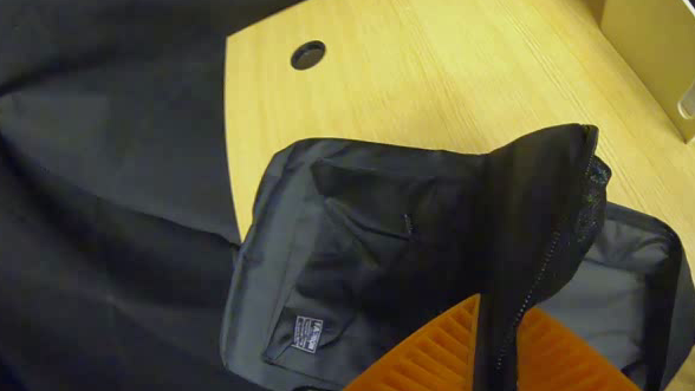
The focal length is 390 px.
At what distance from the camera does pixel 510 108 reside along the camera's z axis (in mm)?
394

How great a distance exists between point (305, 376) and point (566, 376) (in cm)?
29.5

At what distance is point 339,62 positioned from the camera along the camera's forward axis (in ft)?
1.714

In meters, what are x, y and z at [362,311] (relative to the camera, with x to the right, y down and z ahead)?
(0.007, 0.117, 0.330)

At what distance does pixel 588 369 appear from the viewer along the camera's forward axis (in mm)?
78

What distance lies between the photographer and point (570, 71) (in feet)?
1.237

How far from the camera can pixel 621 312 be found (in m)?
0.263

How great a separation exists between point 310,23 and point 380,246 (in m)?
0.457

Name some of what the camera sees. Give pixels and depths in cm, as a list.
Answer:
- wooden table [471, 41]: 44.7 cm
- bookshelf [660, 30]: 25.5 cm
- black schoolbag [352, 254]: 34.7 cm

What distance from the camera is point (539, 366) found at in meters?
0.086

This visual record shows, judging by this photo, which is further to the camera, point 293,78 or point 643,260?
point 293,78

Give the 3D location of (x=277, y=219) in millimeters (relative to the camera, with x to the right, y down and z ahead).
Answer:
(-71, 27, 373)

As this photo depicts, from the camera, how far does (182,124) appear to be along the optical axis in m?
0.714

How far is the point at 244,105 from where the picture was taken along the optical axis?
22.46 inches

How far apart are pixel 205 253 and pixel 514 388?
25.56 inches

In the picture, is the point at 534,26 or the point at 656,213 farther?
the point at 534,26

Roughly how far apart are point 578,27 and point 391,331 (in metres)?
0.484

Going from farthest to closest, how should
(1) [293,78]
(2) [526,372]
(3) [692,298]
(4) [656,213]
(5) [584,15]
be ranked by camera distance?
(1) [293,78], (5) [584,15], (4) [656,213], (3) [692,298], (2) [526,372]
